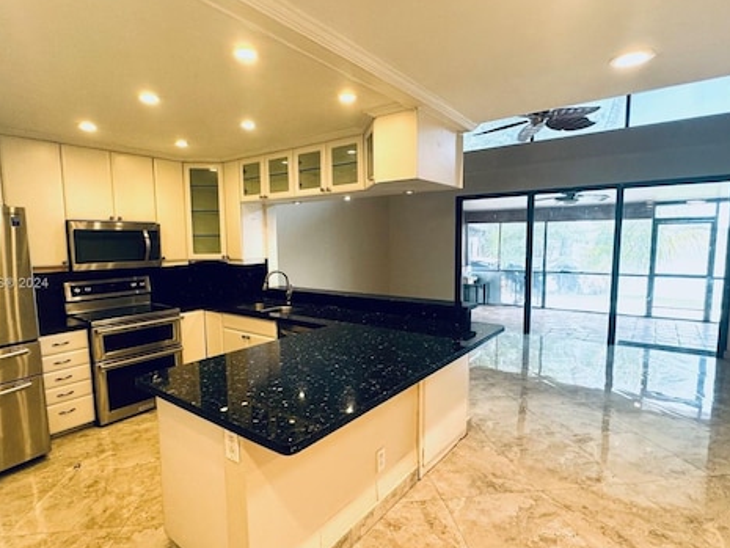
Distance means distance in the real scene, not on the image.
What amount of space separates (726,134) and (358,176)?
4.69 meters

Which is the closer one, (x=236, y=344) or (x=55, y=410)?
(x=55, y=410)

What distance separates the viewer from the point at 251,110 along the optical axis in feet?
8.72

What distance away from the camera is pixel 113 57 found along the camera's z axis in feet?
6.14

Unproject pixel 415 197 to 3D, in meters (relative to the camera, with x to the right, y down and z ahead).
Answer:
(0.88, -1.35, 7.08)

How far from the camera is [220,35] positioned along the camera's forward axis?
5.53 ft

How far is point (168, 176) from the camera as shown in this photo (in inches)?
154

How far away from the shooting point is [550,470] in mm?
2564

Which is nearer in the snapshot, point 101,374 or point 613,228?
point 101,374

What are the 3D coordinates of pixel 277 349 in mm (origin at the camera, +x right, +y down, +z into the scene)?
(-513, 441, 2247)

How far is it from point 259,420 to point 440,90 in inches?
84.4

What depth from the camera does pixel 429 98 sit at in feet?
8.28

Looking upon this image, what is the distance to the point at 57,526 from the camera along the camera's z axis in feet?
6.53

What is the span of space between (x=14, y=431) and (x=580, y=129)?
6302 mm

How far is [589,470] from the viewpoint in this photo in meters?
2.57

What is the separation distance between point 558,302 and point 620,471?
5085 millimetres

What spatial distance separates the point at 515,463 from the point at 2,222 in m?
3.69

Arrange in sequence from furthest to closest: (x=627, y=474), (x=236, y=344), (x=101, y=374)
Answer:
1. (x=236, y=344)
2. (x=101, y=374)
3. (x=627, y=474)

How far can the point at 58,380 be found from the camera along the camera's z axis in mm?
2869

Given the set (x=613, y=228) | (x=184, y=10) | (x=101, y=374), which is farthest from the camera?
(x=613, y=228)

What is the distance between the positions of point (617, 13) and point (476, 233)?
5527mm

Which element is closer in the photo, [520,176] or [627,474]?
[627,474]

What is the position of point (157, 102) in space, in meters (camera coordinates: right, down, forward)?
(-1.32, -1.08, 2.48)
